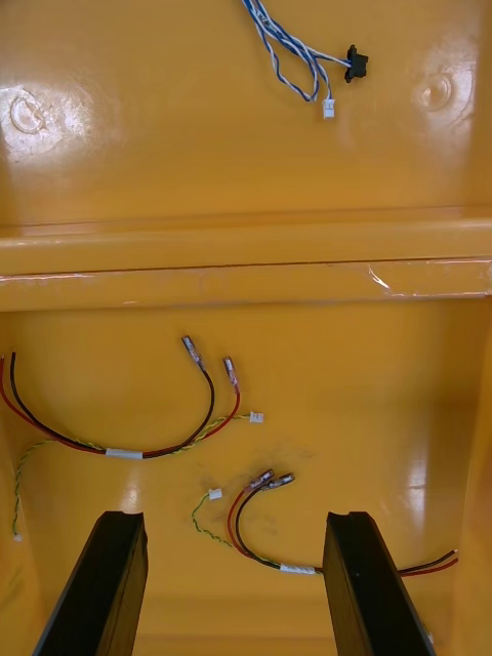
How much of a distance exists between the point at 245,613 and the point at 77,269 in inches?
10.94

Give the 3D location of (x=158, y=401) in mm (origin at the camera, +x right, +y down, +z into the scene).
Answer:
(-49, 46, 251)

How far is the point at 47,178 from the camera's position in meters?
0.219

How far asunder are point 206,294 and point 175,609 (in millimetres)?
261

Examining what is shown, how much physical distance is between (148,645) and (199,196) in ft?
1.081

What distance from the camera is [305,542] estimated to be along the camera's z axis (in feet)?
0.908

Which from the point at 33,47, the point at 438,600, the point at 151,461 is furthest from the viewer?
the point at 438,600

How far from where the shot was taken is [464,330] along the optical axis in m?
0.233

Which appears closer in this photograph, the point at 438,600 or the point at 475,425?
the point at 475,425

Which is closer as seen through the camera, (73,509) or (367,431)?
(367,431)

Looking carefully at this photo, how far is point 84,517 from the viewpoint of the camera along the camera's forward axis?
0.912 feet

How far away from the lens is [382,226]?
0.157 metres

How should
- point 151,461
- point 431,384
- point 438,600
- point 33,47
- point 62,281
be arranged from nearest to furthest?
point 62,281
point 33,47
point 431,384
point 151,461
point 438,600

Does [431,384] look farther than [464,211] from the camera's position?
Yes

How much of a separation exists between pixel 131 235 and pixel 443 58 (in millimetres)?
174

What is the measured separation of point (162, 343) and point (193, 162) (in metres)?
0.103

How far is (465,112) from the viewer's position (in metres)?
0.201

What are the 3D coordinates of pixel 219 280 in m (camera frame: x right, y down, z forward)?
(-0.007, -0.019, 0.165)

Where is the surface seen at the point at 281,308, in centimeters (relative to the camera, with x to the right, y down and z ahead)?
(2.5, -1.1, 23.3)

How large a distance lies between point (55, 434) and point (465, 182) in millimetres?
281

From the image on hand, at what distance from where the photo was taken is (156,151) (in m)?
0.212

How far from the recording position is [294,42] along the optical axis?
0.633 ft

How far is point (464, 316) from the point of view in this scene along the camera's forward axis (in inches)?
9.07
